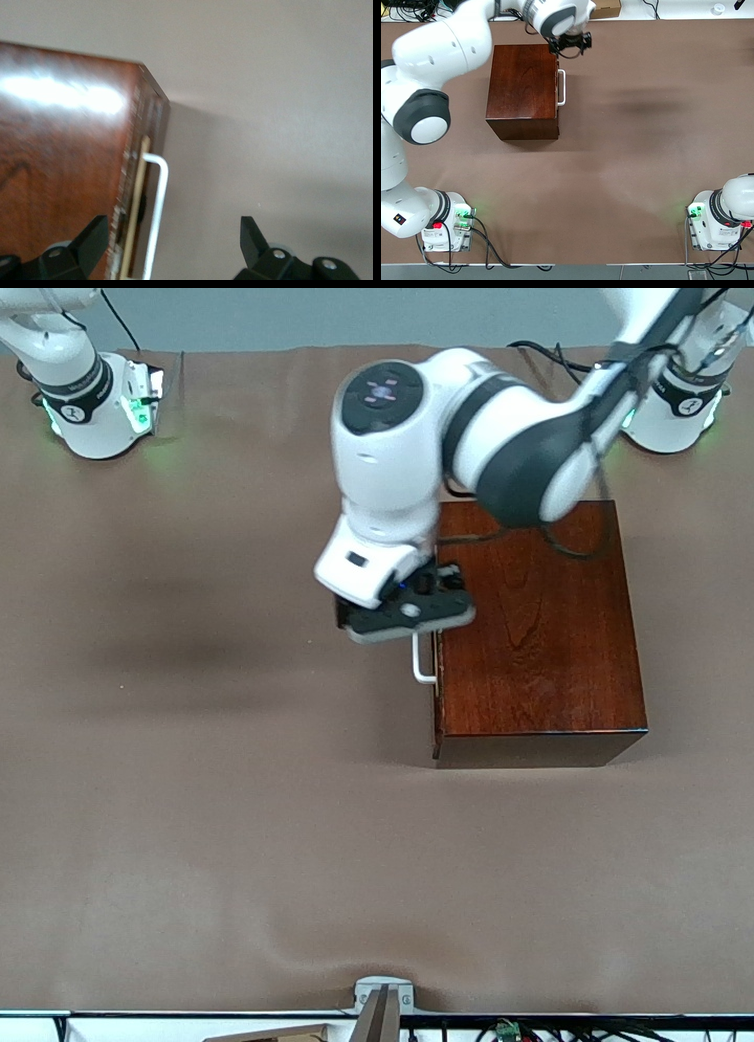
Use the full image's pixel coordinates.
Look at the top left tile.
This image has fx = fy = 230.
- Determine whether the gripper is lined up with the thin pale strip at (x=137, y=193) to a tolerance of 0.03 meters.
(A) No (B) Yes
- A
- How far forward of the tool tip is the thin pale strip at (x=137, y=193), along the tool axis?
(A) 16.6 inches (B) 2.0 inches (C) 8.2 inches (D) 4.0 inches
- D
